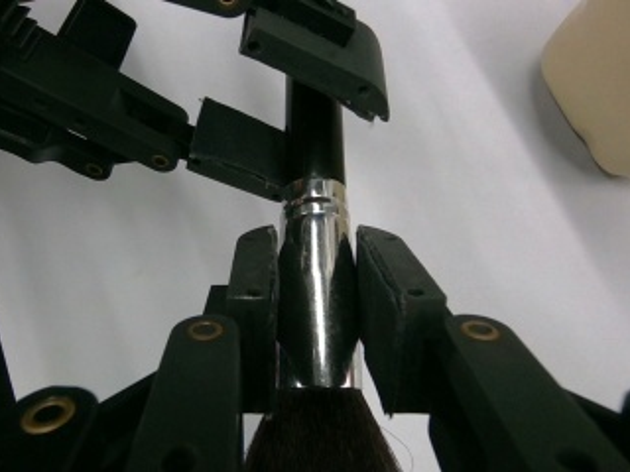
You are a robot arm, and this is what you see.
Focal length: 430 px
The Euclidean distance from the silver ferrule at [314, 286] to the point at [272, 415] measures 24 mm.
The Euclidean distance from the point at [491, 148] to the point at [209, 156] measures 154 mm.
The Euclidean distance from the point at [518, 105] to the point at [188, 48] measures 174 mm.
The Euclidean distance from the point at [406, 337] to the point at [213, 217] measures 152 mm.
